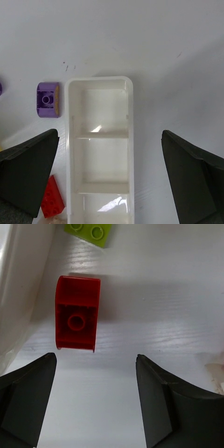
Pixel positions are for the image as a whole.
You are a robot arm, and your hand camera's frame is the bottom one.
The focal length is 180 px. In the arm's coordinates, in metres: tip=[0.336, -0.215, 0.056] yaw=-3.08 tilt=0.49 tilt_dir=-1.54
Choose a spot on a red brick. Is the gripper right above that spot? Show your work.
Red brick: at (76, 319)
Going straight down, the gripper lands at: (94, 338)
Error right in the image ≈ -0.013 m
Error up in the image ≈ 0.030 m
Image right, in the arm's axes = (cos(yaw), sin(yaw)) = (cos(-3.08), sin(-3.08)) = (-0.998, -0.062)
Image up, in the arm's axes = (-sin(yaw), cos(yaw)) = (0.062, -0.998)
Move = error right * image right + error up * image up = -0.013 * (-0.998, -0.062) + 0.030 * (0.062, -0.998) = (0.015, -0.029) m
New position = tip + move = (0.336, -0.215) + (0.015, -0.029) = (0.351, -0.244) m
Distance to move = sqrt(0.015^2 + (-0.029)^2) = 0.033 m
Lined up (within 0.02 m)? 0.033 >= 0.02, so no
